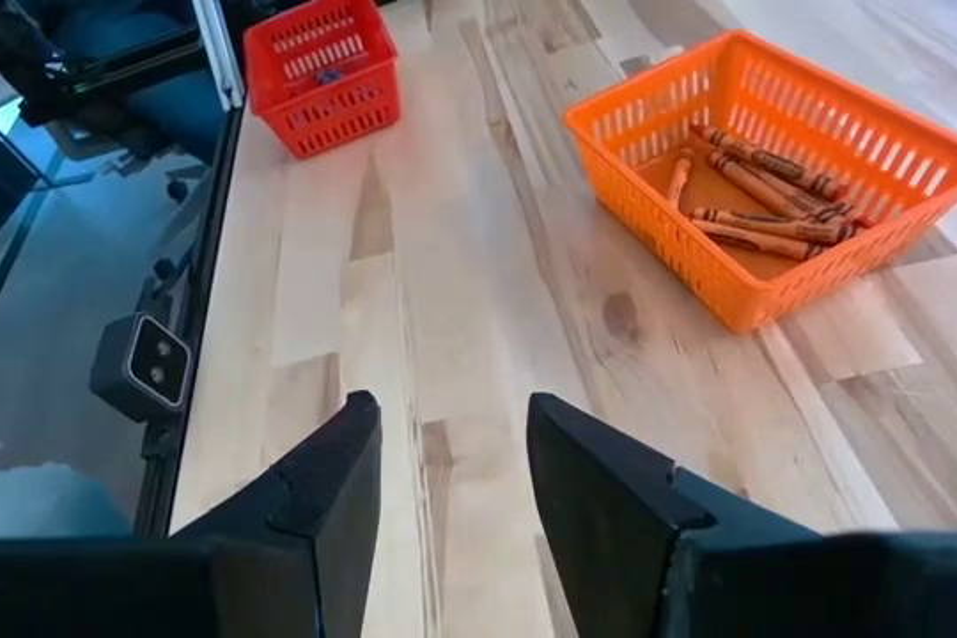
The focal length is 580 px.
the crayon seen at 816,183 lateral side vs the fingertips: Right.
the orange basket seen at 734,85 sideways correction: 17.5cm right.
Camera frame vertical offset sign from the tool axis for the crayon seen at 816,183: Up.
